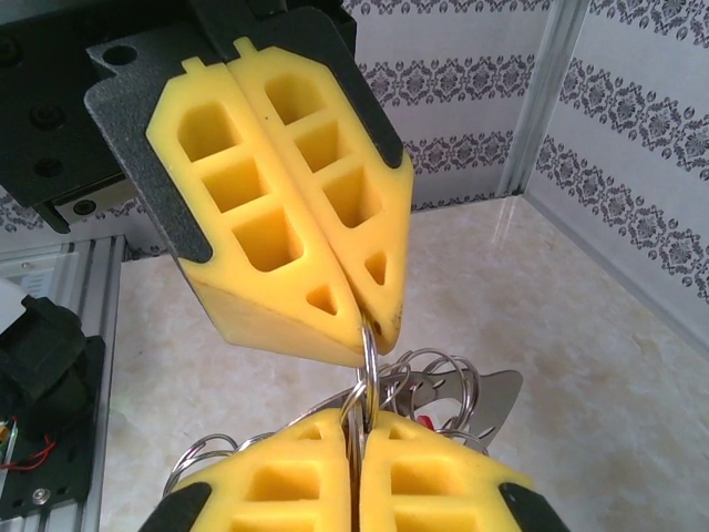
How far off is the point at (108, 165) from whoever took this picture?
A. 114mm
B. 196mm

A

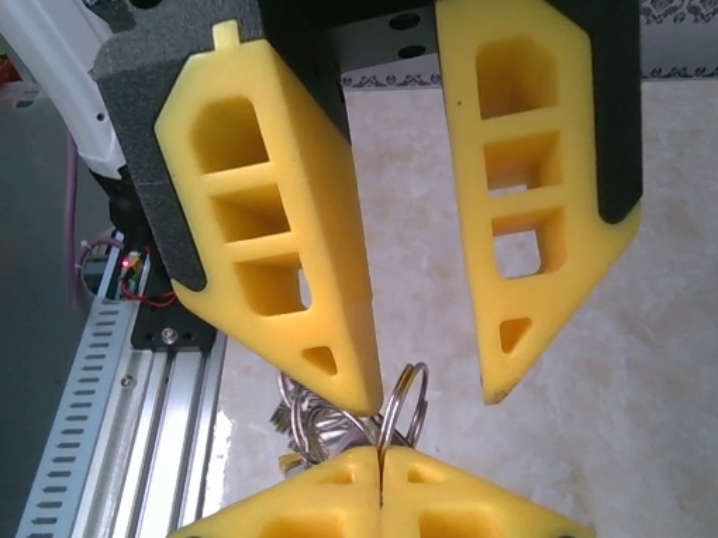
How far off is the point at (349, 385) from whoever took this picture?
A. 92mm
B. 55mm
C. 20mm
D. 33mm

A

